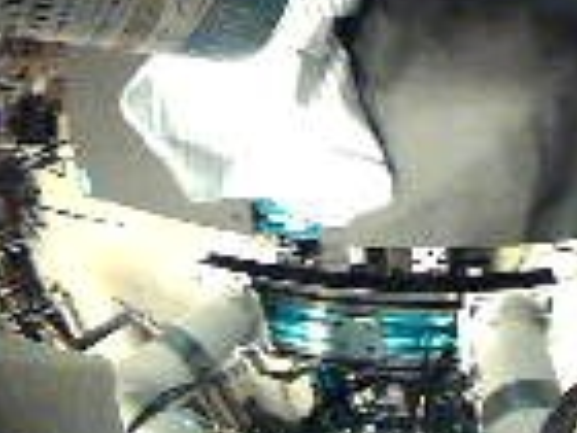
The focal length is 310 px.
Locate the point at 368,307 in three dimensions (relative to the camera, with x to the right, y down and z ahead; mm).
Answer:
(109, 139, 479)

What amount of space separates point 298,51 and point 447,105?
0.485ft

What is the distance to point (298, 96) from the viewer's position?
0.838 feet

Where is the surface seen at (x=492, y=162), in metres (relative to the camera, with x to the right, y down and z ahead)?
(0.188, -0.040, 0.249)

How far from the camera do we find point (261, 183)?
0.340 meters

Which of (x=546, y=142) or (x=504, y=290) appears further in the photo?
(x=504, y=290)

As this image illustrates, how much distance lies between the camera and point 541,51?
18.5cm

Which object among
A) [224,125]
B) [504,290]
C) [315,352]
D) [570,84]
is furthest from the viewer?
[315,352]

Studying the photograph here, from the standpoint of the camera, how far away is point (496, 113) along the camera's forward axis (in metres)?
0.230

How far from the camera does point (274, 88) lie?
0.873ft

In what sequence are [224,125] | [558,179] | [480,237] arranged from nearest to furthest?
1. [558,179]
2. [480,237]
3. [224,125]

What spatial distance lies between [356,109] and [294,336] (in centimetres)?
43.7

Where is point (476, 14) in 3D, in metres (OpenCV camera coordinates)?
(0.163, -0.179, 0.204)

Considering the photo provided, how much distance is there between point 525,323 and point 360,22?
0.435 m

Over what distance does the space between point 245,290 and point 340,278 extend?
0.547 ft

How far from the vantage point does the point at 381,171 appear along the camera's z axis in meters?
0.290

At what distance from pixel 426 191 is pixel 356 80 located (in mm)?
135

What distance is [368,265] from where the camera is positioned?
906 mm

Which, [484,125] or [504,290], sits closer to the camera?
[484,125]

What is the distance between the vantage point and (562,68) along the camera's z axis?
0.591 ft

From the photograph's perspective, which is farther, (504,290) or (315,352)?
(315,352)

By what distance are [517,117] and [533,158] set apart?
45 millimetres

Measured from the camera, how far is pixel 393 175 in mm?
305
